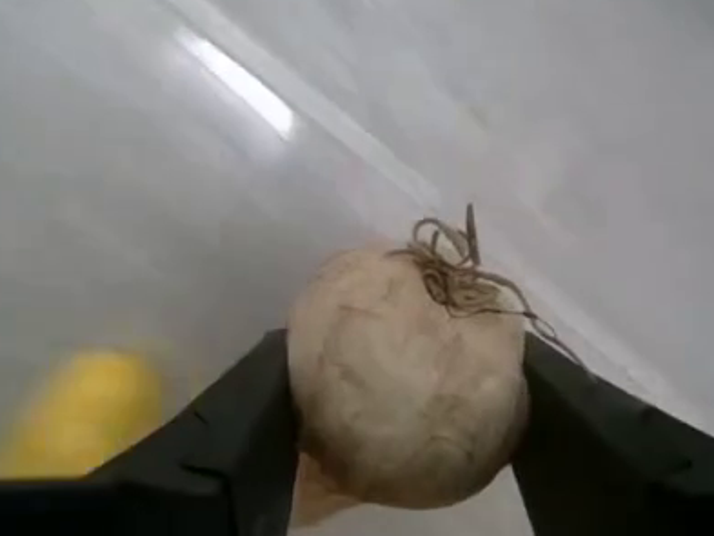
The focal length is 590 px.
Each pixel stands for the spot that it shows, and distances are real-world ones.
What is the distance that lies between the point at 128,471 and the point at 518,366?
0.058m

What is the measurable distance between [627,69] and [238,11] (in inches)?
4.32

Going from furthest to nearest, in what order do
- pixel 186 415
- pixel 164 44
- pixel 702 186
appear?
pixel 702 186 > pixel 164 44 > pixel 186 415

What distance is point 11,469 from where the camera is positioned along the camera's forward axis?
0.131 metres

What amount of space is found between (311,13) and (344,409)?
11.3 centimetres

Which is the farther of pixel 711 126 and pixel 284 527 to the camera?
pixel 711 126

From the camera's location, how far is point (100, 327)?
155 millimetres

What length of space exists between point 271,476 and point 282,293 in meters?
0.084

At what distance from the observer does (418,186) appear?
163 millimetres

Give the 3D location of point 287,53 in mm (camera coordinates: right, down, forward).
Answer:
(-19, -57, 156)

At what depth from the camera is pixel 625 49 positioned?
0.167 metres

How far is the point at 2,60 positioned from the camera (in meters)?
0.147

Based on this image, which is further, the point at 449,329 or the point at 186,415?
the point at 449,329

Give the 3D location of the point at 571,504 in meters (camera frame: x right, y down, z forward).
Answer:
(0.028, 0.031, 0.077)

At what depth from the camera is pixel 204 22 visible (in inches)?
6.01

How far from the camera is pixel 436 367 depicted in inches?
3.51

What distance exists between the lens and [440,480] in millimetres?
87
